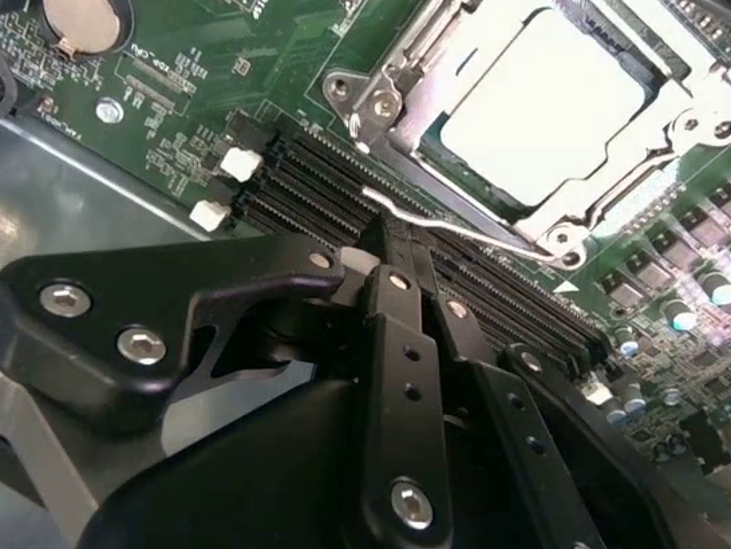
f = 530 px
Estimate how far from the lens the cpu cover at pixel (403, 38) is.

approximately 136mm

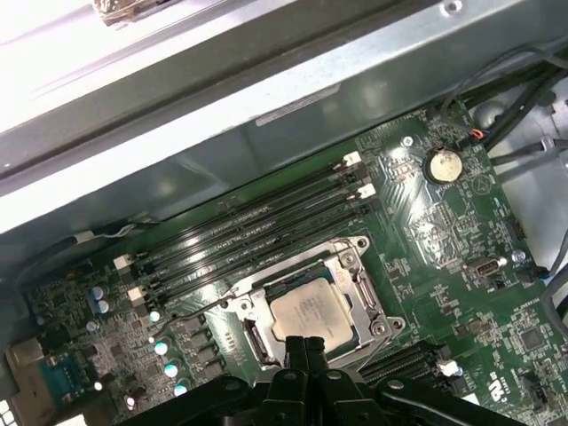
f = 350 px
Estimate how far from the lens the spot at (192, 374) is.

approximately 220mm

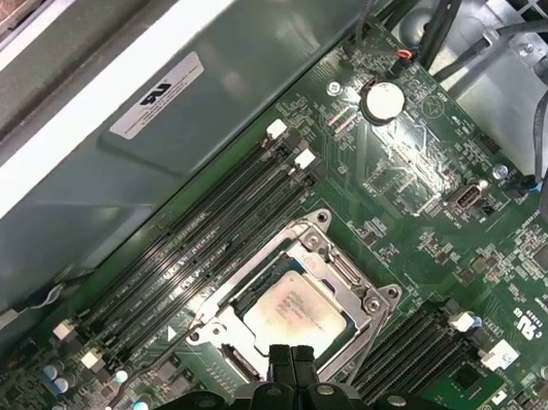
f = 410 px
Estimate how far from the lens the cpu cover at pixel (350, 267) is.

approximately 216mm

